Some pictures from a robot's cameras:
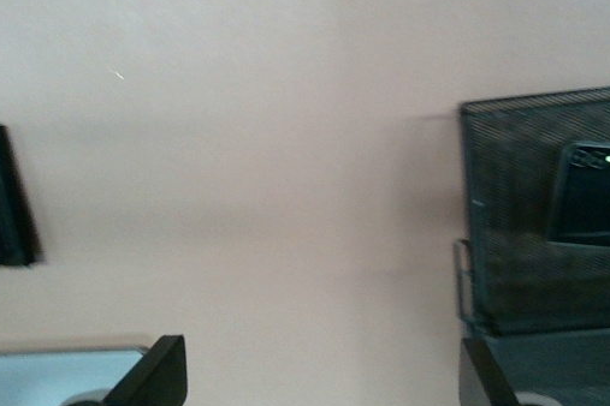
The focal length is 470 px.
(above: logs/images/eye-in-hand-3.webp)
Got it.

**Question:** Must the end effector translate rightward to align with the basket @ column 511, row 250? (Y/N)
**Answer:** Y

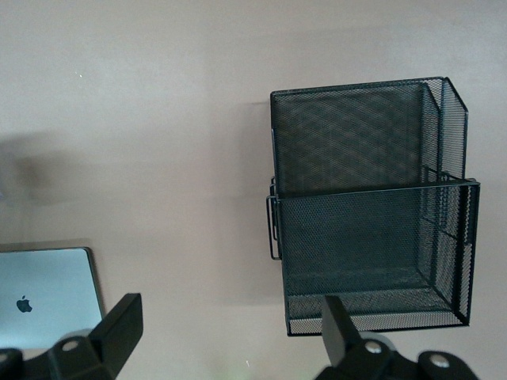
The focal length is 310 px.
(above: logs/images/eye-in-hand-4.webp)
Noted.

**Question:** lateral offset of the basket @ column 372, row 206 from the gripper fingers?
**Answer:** It comes to 217mm to the right.

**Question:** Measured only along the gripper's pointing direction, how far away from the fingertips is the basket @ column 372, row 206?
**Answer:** Estimated 365mm.

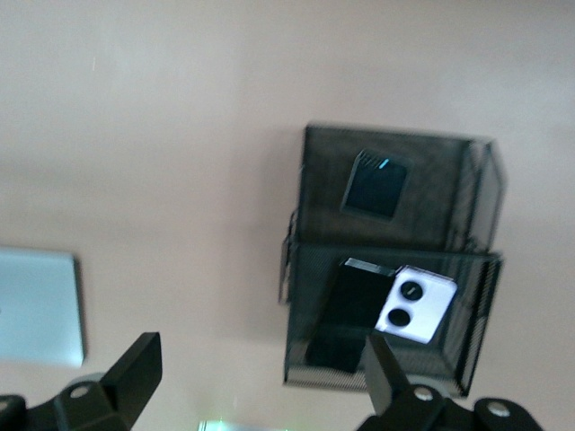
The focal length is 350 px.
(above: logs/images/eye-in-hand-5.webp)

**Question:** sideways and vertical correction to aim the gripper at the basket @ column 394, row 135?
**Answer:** I'd say 171mm to the right and 140mm up.

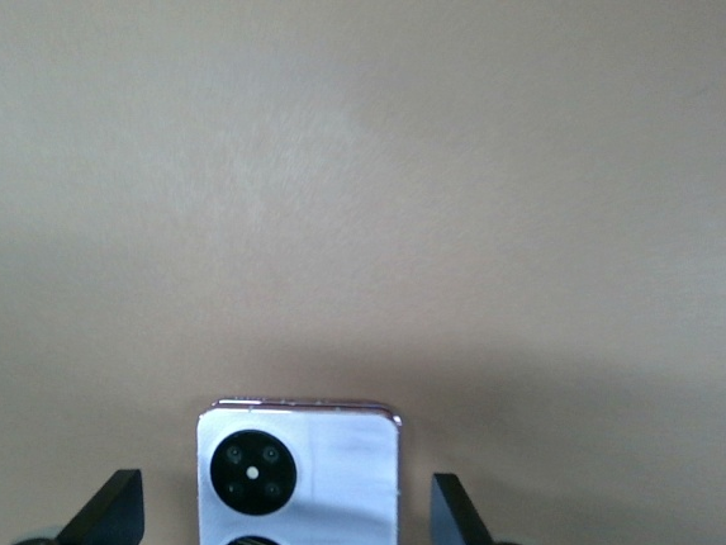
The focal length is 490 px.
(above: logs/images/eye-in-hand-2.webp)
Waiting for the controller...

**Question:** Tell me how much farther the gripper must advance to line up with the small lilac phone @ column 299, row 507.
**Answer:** That'd be 10mm.

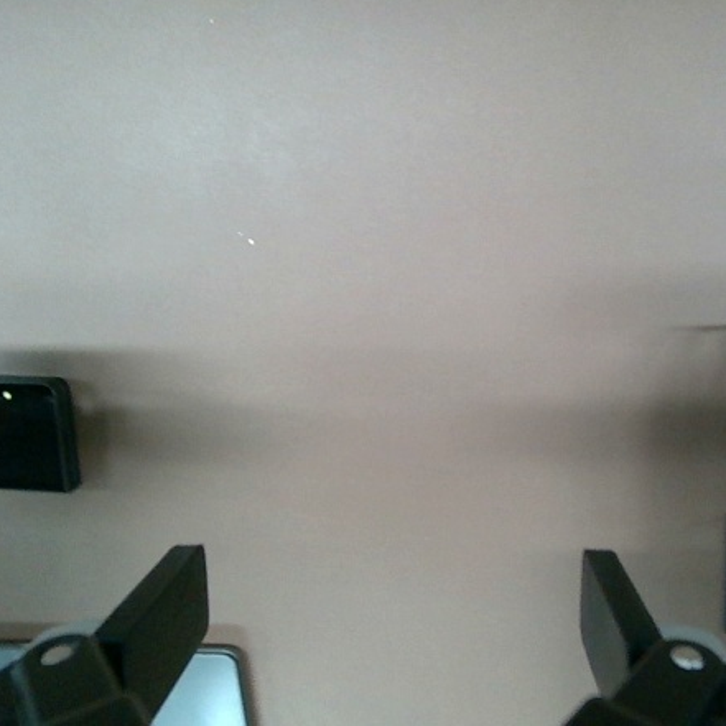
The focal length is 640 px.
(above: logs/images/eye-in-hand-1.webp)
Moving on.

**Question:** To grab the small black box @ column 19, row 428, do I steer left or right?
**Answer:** Confirmed: left.

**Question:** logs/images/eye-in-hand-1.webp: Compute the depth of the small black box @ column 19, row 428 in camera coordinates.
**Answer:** That's 447mm.

